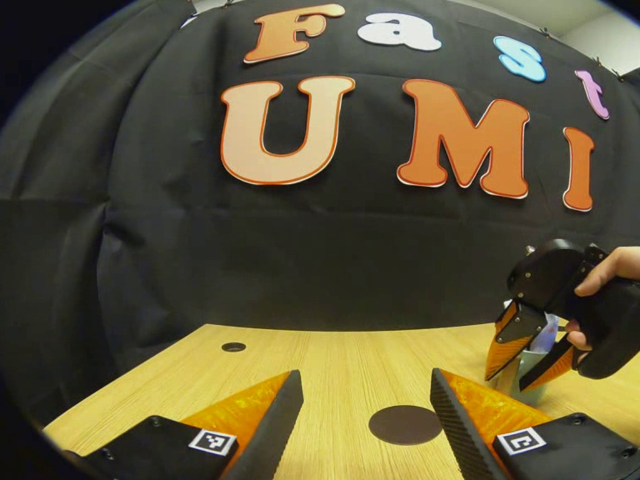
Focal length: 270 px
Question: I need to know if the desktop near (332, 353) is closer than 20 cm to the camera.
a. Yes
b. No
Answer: b.

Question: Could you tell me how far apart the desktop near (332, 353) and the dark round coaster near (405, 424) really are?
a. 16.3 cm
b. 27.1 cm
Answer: b.

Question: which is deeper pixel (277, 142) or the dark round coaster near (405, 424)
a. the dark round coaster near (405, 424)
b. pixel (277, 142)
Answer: b.

